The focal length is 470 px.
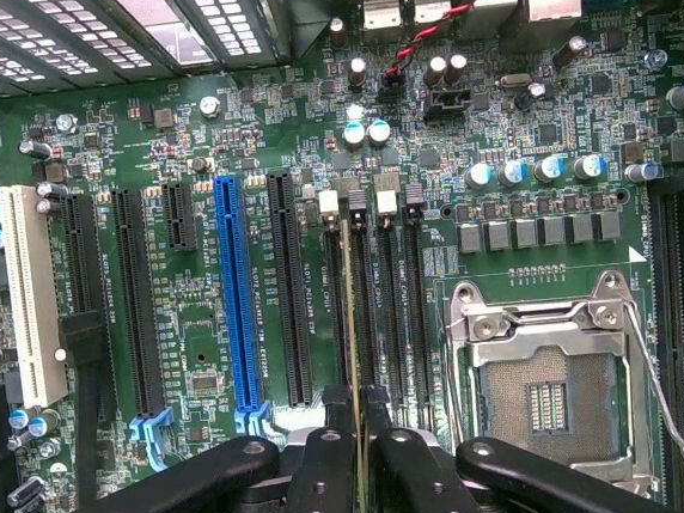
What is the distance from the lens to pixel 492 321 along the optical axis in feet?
0.60

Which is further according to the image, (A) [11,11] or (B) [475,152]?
(B) [475,152]

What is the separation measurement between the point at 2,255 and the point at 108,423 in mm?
81

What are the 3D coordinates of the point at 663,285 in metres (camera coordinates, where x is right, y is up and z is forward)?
(0.124, -0.011, 0.184)

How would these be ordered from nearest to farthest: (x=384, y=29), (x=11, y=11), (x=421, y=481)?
(x=421, y=481) → (x=11, y=11) → (x=384, y=29)

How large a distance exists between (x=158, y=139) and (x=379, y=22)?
3.77 inches

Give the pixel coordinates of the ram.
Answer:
[352, 322]

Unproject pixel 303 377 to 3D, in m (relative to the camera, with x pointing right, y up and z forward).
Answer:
(-0.015, -0.048, 0.185)

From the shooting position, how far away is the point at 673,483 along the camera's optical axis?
7.35 inches

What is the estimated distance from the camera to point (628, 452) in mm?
186

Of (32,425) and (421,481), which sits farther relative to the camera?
(32,425)

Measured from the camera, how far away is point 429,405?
0.612 ft

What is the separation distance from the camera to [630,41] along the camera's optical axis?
7.15 inches

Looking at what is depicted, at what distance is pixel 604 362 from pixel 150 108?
0.20 m

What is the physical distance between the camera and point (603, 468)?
185 millimetres

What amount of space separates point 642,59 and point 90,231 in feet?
0.74

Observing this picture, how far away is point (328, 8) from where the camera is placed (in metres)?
0.17

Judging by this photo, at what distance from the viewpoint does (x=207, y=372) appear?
7.45 inches
